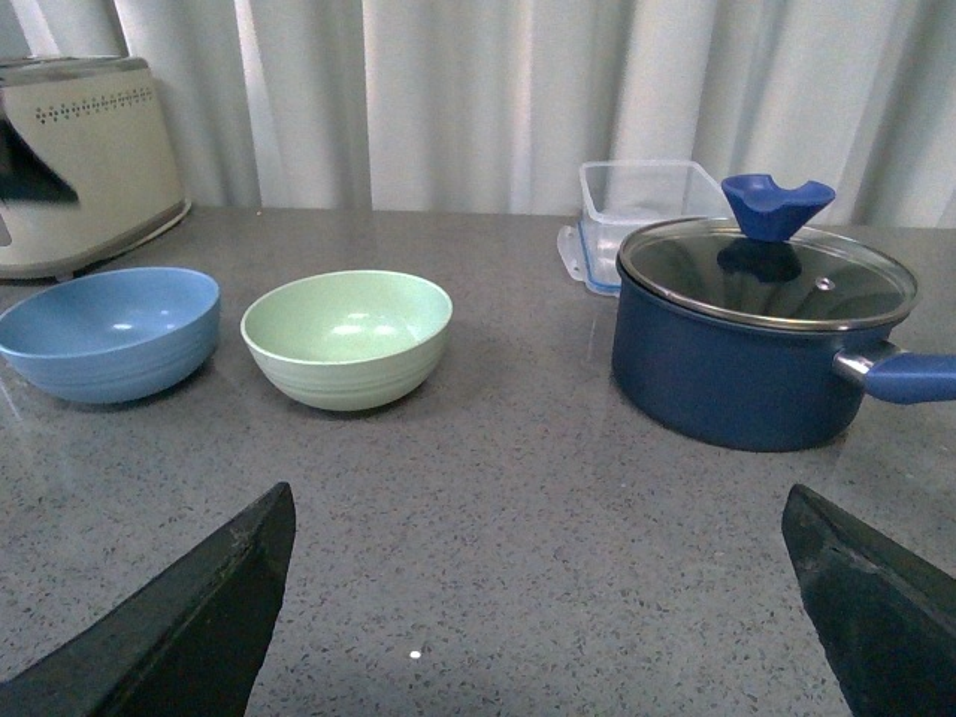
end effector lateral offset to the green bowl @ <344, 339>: left: 0.109 metres
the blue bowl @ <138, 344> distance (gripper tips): 0.330 metres
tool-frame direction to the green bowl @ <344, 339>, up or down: down
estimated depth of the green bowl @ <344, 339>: 0.444 metres
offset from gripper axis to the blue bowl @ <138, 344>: left: 0.212 metres, down: 0.096 metres
